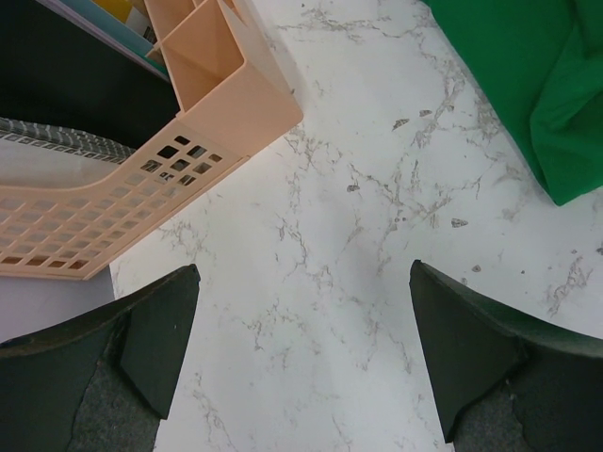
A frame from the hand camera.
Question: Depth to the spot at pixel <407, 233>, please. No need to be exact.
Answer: Depth: 27 centimetres.

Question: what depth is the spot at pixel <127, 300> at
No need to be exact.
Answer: The depth is 10 centimetres.

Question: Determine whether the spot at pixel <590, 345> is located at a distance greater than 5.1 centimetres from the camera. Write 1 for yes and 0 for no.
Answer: 1

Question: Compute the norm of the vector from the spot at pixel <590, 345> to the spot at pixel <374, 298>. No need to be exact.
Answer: Close to 21 centimetres.

